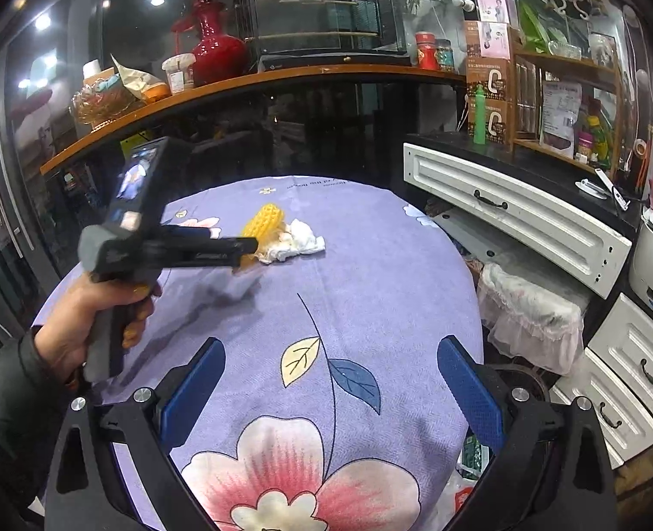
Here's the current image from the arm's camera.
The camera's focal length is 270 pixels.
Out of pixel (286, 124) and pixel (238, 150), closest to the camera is pixel (238, 150).
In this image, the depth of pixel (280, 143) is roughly 214.2 centimetres.
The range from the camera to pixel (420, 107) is 116.1 centimetres.
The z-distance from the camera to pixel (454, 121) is 100.6 centimetres.
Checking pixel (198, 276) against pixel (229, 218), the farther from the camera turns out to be pixel (229, 218).
